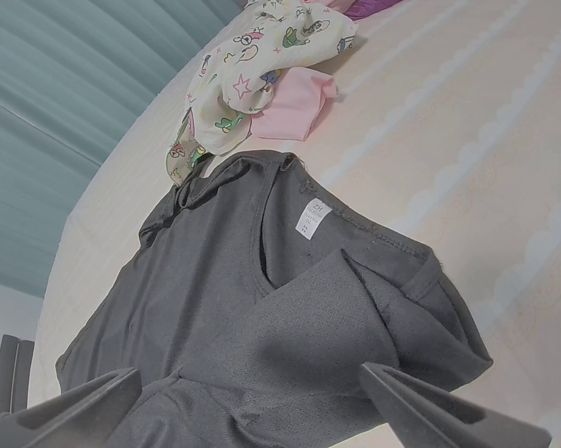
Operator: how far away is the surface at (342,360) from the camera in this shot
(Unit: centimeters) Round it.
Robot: 12 centimeters
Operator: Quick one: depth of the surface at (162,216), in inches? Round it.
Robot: 12 inches
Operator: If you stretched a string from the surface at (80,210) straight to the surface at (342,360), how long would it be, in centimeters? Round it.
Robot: 129 centimeters
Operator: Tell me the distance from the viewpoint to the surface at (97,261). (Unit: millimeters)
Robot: 437 millimeters
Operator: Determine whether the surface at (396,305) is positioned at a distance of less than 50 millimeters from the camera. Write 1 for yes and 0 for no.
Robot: 0
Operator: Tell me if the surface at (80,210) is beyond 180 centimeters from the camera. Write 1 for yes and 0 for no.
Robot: 0
